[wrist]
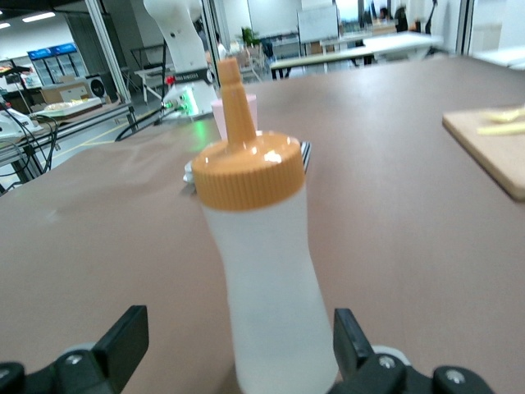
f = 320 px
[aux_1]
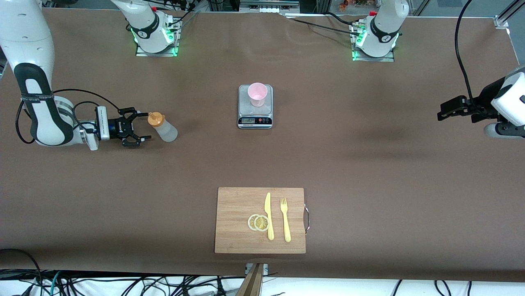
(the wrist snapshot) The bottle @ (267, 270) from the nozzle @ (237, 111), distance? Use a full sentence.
A string stretched from the bottle @ (267, 270) to the nozzle @ (237, 111) would measure 7.3cm.
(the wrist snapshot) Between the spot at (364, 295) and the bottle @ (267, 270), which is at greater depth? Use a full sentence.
Of the spot at (364, 295) and the bottle @ (267, 270), the one with the larger depth is the spot at (364, 295).
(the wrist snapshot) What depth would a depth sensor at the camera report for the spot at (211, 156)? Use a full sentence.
The estimated depth of the spot at (211, 156) from the camera is 14.1cm.
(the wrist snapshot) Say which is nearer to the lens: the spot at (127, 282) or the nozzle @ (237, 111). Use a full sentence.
Between the spot at (127, 282) and the nozzle @ (237, 111), the one closer to the camera is the nozzle @ (237, 111).
